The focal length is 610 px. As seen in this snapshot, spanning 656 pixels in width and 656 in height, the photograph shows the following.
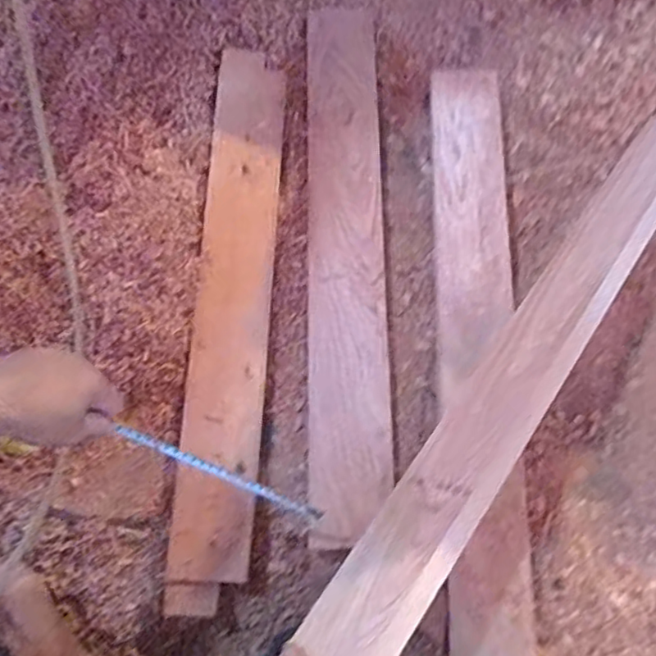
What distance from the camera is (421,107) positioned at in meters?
0.94

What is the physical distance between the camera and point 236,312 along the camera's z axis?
813 mm

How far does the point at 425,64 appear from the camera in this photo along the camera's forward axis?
37.95 inches

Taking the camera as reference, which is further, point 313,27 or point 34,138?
point 313,27

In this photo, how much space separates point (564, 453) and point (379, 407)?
9.87 inches

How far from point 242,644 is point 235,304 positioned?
0.43 m

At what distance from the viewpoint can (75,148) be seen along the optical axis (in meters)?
0.85

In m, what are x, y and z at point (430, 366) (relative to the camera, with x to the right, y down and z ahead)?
(0.139, 0.053, 0.828)

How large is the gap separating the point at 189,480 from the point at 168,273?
26.0 centimetres

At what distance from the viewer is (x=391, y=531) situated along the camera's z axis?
0.61 meters

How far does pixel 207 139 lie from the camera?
881 mm

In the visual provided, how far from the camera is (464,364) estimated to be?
0.76m

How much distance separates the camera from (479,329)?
78.1cm

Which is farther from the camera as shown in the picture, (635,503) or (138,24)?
(138,24)

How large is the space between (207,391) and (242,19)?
597mm

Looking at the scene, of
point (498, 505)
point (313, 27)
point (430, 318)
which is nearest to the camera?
point (498, 505)

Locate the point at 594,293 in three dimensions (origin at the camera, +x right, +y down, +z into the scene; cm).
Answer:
(30.2, -3.9, 68.9)

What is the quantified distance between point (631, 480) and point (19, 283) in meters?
0.83

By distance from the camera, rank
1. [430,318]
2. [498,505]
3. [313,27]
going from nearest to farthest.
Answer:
[498,505], [430,318], [313,27]

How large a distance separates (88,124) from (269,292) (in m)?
0.35

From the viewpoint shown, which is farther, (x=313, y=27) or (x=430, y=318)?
(x=313, y=27)

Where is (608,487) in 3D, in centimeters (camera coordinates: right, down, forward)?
(35.9, 20.4, 77.9)

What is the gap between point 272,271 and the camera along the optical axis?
0.85 metres
